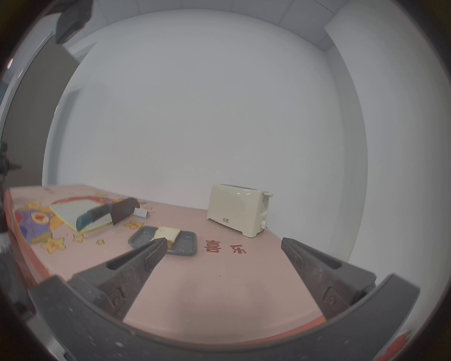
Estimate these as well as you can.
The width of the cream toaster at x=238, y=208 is 15 cm.
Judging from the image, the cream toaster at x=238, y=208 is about 24 cm long.
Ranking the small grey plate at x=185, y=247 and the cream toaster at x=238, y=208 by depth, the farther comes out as the cream toaster.
